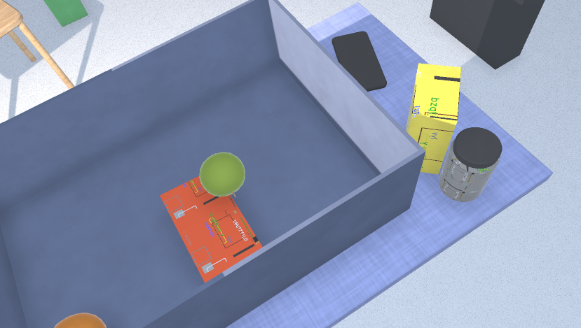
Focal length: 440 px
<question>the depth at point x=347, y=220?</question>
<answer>The distance between the lens and point x=347, y=220 is 59.1 cm.</answer>
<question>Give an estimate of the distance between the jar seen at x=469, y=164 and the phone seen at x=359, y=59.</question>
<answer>The distance from the jar seen at x=469, y=164 to the phone seen at x=359, y=59 is 34.8 cm.</answer>
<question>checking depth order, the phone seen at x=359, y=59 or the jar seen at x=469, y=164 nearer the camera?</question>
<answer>For the phone seen at x=359, y=59 versus the jar seen at x=469, y=164, closer to the camera is the jar.</answer>
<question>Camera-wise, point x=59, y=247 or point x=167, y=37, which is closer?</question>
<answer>Between point x=59, y=247 and point x=167, y=37, the one more in the foreground is point x=59, y=247.</answer>
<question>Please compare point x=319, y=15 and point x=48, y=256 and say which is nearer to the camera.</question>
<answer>Out of point x=319, y=15 and point x=48, y=256, closest to the camera is point x=48, y=256.</answer>
